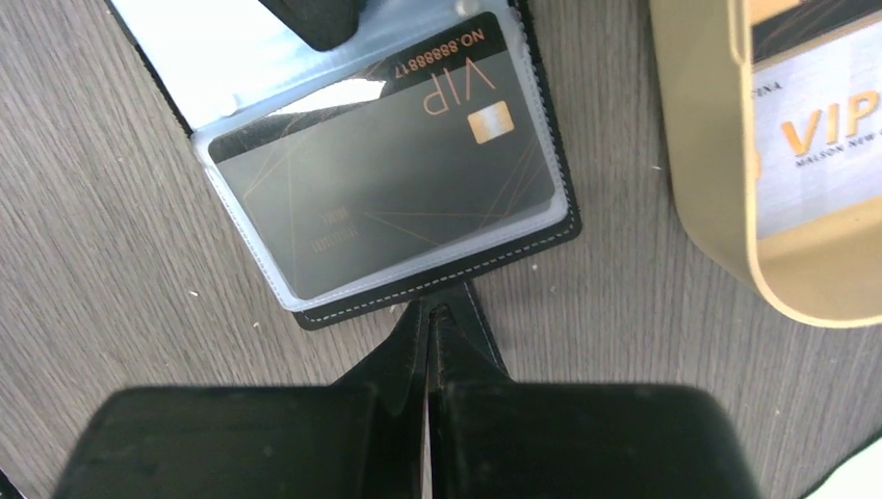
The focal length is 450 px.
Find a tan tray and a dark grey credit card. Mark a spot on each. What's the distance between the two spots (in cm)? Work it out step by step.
Tan tray: pixel (812, 267), depth ≈ 14.4 cm
Dark grey credit card: pixel (396, 163), depth ≈ 12.6 cm
Gap across the image ≈ 13.6 cm
Depth gap = 14.4 - 12.6 = 1.8 cm
Straight-line distance = √(gap across the image² + depth gap²) = √(13.6² + 1.8²) = 13.7 cm
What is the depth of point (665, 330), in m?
0.17
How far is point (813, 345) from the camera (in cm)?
18.1
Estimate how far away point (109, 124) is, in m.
0.13
